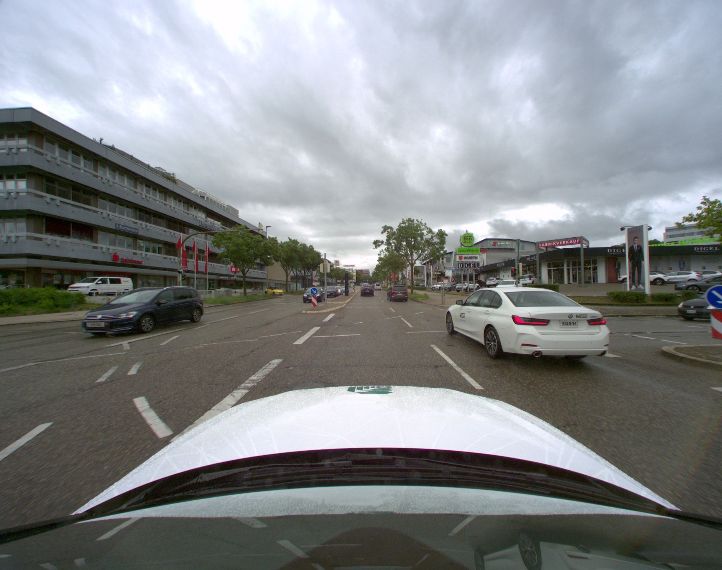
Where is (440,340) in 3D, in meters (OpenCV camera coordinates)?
(2.01, 1.52, 7.30)

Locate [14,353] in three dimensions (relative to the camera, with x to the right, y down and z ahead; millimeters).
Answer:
(-8782, 1721, 6743)

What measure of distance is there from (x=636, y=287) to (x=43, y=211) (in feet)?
166

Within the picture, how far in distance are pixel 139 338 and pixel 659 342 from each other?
47.4 feet

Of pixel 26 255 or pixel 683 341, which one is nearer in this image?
pixel 683 341

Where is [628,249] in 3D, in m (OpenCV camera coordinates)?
(20.25, -2.57, 20.86)

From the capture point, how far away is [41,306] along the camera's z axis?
20212 mm

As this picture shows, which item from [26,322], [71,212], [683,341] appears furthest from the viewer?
[71,212]

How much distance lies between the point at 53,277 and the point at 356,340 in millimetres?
39213

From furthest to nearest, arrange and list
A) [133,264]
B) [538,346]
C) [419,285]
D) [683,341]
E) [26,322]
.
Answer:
[419,285] → [133,264] → [26,322] → [683,341] → [538,346]

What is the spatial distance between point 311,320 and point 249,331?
2965mm

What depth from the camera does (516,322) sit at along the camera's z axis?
4.71m

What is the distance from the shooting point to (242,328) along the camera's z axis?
384 inches

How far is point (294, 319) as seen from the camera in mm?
12406

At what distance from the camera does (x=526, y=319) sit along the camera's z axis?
14.8 feet

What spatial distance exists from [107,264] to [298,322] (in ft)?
114

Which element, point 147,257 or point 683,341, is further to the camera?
point 147,257

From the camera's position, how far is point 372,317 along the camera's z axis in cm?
1277

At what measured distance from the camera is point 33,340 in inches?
345

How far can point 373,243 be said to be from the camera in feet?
119

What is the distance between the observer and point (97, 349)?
22.7 ft

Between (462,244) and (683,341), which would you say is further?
(462,244)

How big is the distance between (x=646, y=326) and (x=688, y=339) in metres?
2.85
